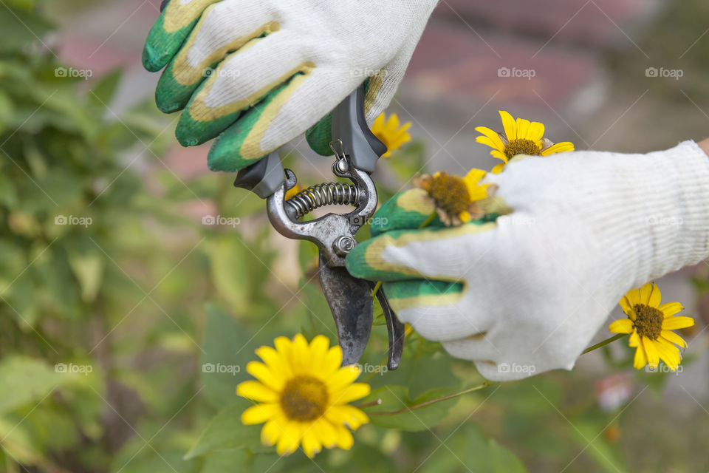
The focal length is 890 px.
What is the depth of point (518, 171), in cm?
43.6
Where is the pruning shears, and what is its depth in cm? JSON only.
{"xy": [334, 225], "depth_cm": 47.5}
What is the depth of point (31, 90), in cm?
67.9
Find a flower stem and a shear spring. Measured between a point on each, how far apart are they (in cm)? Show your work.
Flower stem: at (435, 400), depth ≈ 47.3 cm
Shear spring: at (323, 197), depth ≈ 47.3 cm
Difference in the image plane ≈ 12.3 cm
Depth difference = 47.3 − 47.3 = 0.0 cm
Total distance = √(difference in the image plane² + depth difference²) = √(12.3² + 0.0²) = 12.3 cm
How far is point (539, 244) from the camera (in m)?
0.415
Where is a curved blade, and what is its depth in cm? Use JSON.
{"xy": [348, 310], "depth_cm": 46.8}
